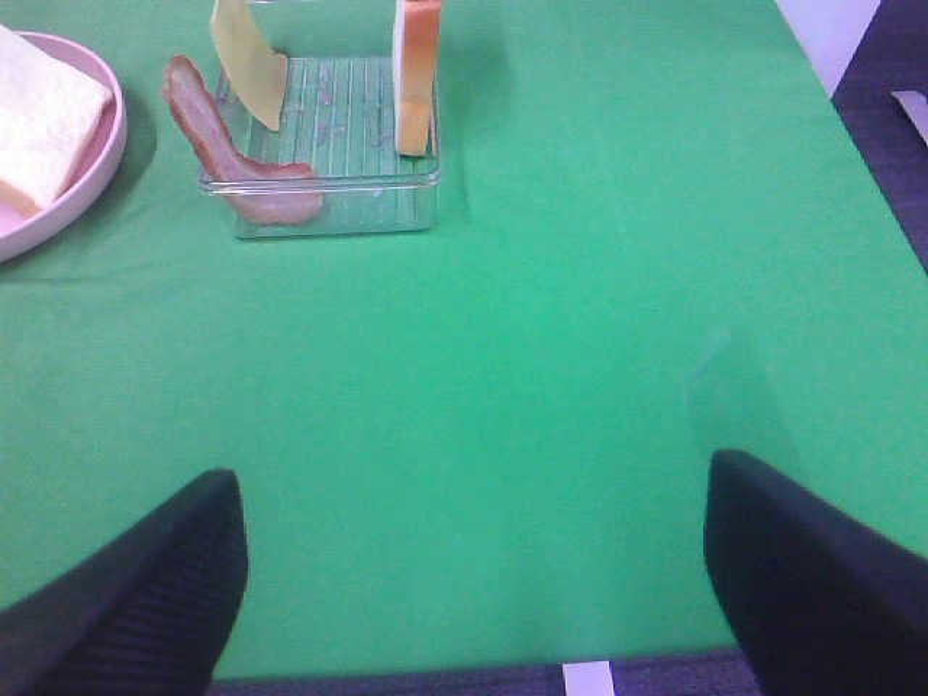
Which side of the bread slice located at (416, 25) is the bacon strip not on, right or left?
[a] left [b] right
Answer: [b] right
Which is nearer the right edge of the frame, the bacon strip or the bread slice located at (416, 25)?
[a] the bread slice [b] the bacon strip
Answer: [a] the bread slice
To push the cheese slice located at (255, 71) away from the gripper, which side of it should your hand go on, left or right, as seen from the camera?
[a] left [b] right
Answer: [b] right
